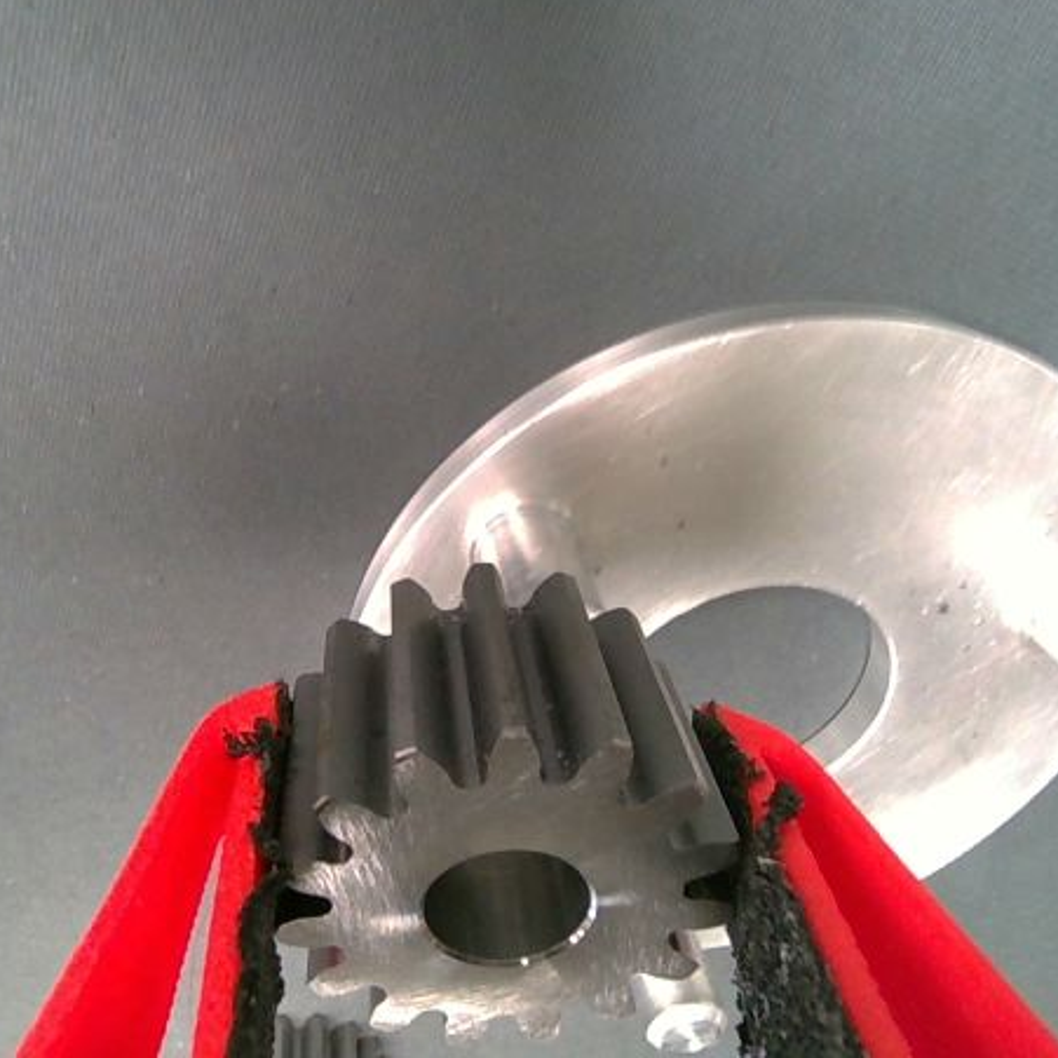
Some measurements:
Give me the width of the gear seen at (503, 812), please. A rough figure will do. Answer in a sentence.

It measures about 38 mm.

Need depth of the gear seen at (503, 812) from the camera. A rough figure will do. Tell me briefly.

Close to 74 mm.

